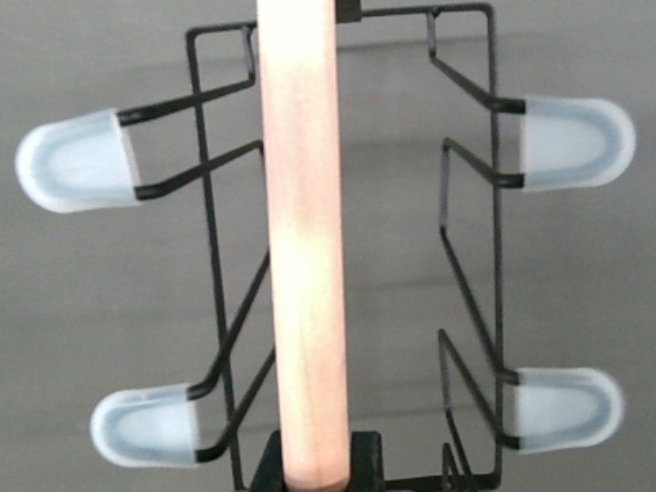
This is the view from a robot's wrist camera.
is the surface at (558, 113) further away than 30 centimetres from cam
no
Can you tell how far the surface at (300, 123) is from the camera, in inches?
Somewhere near 4.7 inches.
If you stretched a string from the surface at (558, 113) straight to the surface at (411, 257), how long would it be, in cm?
Close to 24.5 centimetres.
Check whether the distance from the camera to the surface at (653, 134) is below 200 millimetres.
no
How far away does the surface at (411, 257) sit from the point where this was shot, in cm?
Its depth is about 39.8 centimetres.
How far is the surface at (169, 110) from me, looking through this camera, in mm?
303 millimetres, roughly.
